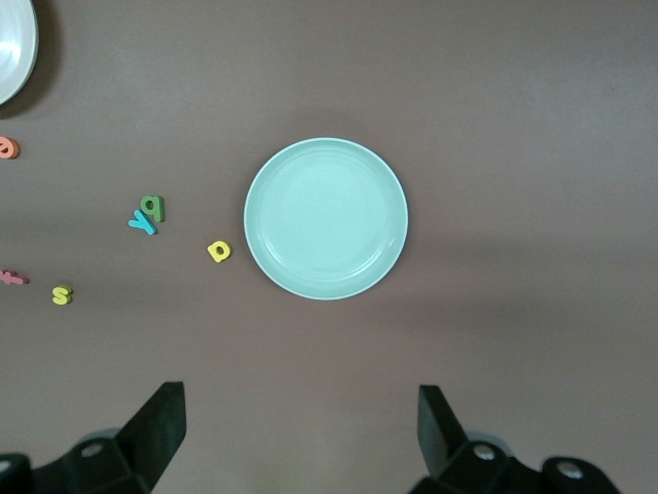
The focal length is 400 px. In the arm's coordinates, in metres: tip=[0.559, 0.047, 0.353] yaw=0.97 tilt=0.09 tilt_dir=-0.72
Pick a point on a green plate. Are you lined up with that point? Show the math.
Green plate: at (326, 218)
Going straight down, the gripper lands at: (322, 238)
Gap right in the image ≈ 0.005 m
Gap up in the image ≈ 0.025 m
Image right, in the arm's axes = (cos(yaw), sin(yaw)) = (cos(0.97), sin(0.97)) = (0.565, 0.825)
Image up, in the arm's axes = (-sin(yaw), cos(yaw)) = (-0.825, 0.565)
Move = gap right × image right + gap up × image up = 0.005 × (0.565, 0.825) + 0.025 × (-0.825, 0.565) = (-0.018, 0.018) m
Goal = tip + move = (0.559, 0.047) + (-0.018, 0.018) = (0.541, 0.065) m
Distance to move = √((-0.018)² + 0.018²) = 0.025 m
Lined up (within 0.02 m)? 0.025 ≥ 0.02, so no
